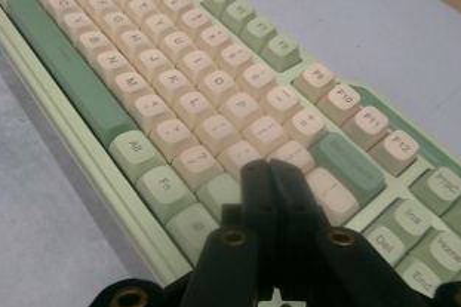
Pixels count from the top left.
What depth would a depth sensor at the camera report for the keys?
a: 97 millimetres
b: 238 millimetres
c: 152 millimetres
c: 152 millimetres
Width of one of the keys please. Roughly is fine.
17 millimetres
